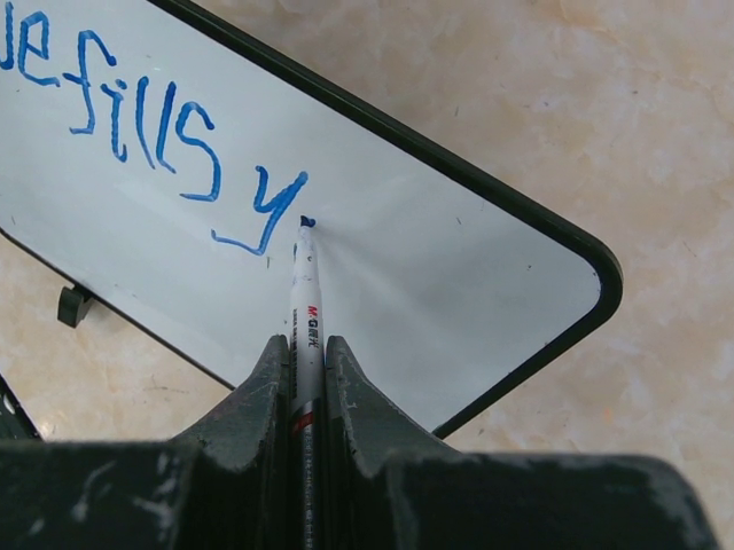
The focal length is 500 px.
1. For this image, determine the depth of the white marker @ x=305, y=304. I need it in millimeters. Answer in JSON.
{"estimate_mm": 149}
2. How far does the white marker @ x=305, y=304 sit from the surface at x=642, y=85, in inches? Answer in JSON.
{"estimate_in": 11.5}
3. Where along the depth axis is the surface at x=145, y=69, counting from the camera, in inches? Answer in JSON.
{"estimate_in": 6.7}
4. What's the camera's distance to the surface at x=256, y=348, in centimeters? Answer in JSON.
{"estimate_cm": 25.7}
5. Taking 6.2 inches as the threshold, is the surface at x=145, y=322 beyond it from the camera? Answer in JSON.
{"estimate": true}
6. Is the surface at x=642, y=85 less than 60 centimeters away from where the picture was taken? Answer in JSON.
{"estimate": true}
